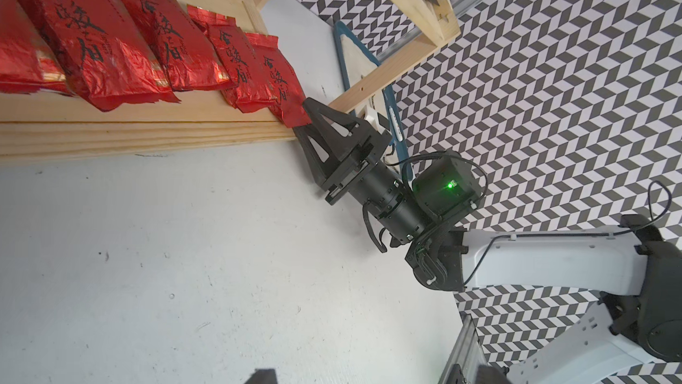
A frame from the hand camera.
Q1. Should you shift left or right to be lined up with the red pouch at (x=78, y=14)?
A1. left

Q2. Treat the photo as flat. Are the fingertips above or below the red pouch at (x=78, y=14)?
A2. below

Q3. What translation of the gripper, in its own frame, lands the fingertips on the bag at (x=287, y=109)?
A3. 3.6 inches to the left, 2.0 inches up, 11.3 inches forward

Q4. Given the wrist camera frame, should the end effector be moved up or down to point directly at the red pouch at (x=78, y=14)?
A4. up

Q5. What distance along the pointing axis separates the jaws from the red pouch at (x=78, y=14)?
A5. 5.7 inches

